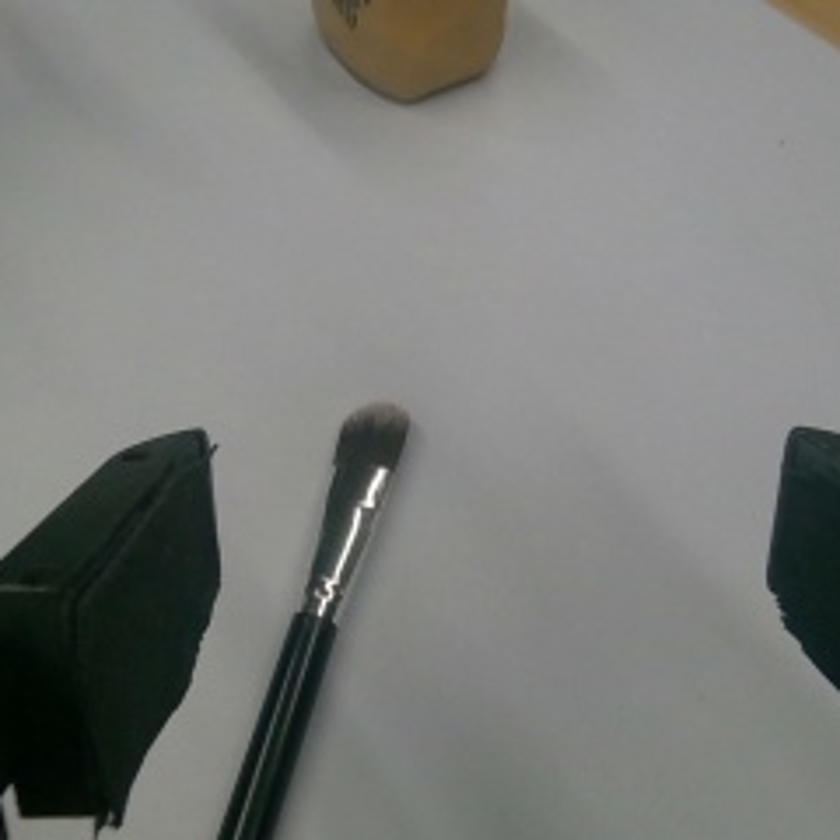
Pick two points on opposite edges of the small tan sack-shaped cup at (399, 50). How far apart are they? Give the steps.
Physical span ≈ 6.7 cm
Edges: (334, 50), (498, 50)
Apparent span = 498 − 334 = 164 px
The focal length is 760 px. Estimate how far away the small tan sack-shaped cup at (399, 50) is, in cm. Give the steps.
Depth = focal length × physical span ÷ apparent span = 760 × 6.7 ÷ 164 = 31.0 cm
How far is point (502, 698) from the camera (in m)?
0.191
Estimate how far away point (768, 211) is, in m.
0.293
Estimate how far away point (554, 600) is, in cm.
20.6
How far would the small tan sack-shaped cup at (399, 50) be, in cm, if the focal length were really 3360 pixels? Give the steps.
Depth = focal length × physical span ÷ apparent span = 3360 × 6.7 ÷ 164 = 137.3 cm
